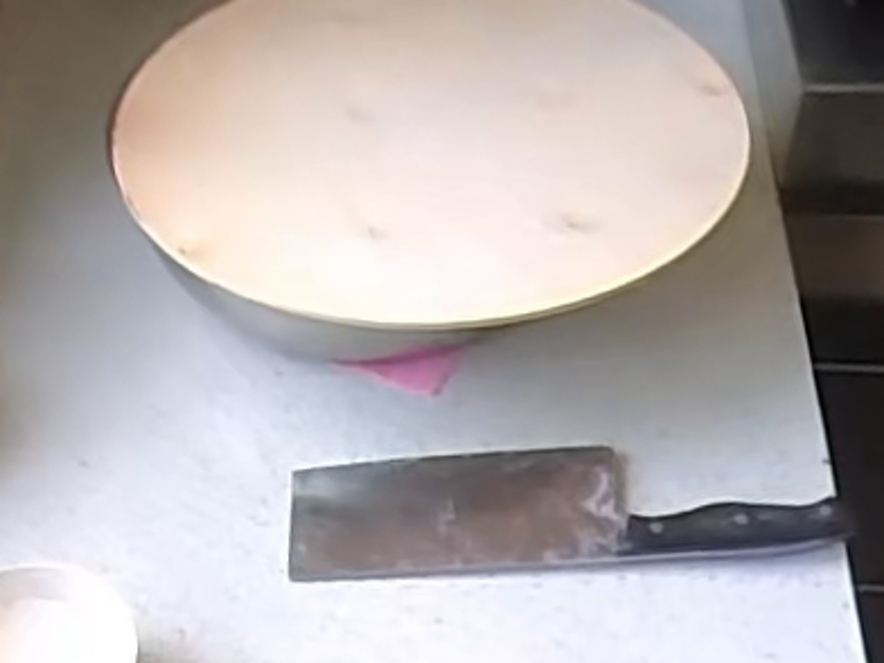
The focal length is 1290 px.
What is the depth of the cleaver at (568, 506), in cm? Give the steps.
Endpoints: (287, 535), (835, 499)
True span ≈ 29.8 cm
Span in pixels = sqrt((835 - 287)^2 + (535 - 499)^2) = 549 px
Distance from the camera = focal length * true span / span in pixels = 1290 * 29.8 / 549 = 70.0 cm
